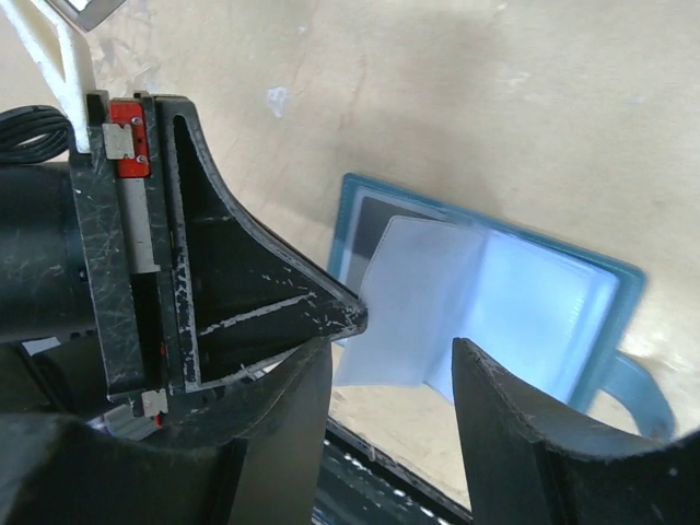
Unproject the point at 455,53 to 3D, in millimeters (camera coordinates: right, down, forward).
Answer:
(50, -99, 222)

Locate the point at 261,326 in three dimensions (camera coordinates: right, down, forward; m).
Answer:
(-0.035, 0.026, 0.193)

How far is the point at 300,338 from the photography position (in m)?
0.20

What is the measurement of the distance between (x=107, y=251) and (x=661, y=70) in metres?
0.21

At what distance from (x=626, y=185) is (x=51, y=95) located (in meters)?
0.42

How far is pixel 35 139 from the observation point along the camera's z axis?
15.8cm

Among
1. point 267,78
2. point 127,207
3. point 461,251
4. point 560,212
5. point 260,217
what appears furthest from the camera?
point 260,217

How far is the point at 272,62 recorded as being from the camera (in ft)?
0.92

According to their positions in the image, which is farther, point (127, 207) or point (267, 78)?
point (267, 78)

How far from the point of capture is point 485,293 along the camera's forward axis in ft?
0.76

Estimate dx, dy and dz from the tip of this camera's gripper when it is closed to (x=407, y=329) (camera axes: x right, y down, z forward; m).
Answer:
(0.018, 0.008, 0.103)

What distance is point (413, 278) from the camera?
0.793 ft

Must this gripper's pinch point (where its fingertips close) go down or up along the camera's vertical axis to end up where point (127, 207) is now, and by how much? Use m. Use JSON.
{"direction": "up", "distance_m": 0.044}

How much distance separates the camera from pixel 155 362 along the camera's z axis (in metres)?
0.16

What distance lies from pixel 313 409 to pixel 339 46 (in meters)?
0.20

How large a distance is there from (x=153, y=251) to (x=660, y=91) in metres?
0.20

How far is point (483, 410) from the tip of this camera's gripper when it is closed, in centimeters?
5.7

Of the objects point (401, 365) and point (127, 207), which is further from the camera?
point (401, 365)

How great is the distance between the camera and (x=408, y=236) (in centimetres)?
23.7

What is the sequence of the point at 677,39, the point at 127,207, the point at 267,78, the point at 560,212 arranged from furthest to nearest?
the point at 267,78 > the point at 560,212 > the point at 677,39 > the point at 127,207

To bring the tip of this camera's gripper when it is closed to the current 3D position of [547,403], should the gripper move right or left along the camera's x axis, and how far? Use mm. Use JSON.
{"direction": "right", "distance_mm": 25}

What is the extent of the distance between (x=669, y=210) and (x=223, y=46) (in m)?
0.26

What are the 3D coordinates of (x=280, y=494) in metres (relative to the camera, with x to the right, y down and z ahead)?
(-0.012, 0.040, 0.082)

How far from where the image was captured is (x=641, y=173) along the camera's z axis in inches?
7.48

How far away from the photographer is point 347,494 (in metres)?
0.32

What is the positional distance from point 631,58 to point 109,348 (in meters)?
0.22

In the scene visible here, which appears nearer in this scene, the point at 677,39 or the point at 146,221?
the point at 146,221
